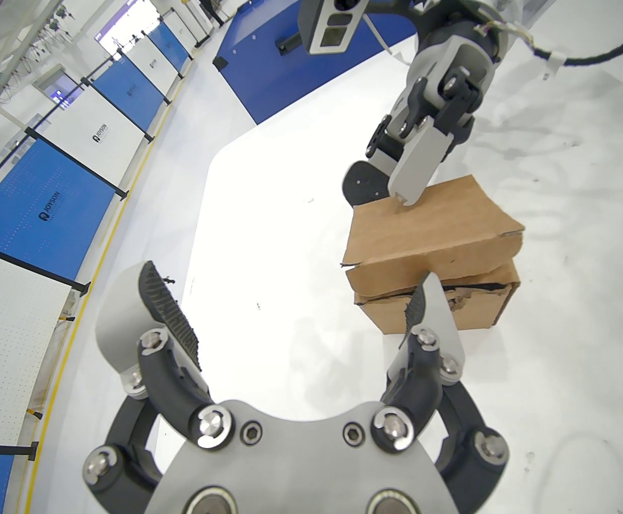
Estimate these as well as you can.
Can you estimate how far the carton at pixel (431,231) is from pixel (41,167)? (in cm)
367.5
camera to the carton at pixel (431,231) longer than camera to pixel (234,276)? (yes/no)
no
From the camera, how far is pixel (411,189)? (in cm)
15.2
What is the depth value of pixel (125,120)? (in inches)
133.9
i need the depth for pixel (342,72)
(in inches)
19.8
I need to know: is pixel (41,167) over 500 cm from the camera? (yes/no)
no
